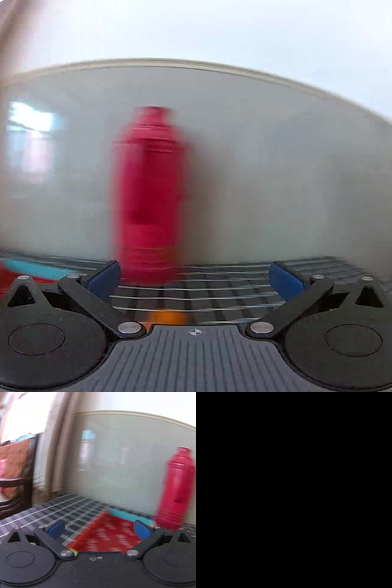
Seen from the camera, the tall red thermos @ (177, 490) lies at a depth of 35 cm.
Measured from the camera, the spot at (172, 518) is 38 cm away.
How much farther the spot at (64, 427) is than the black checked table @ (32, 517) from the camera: 24 cm.
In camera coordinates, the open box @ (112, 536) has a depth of 31 cm.
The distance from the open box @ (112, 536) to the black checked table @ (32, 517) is 27 cm.
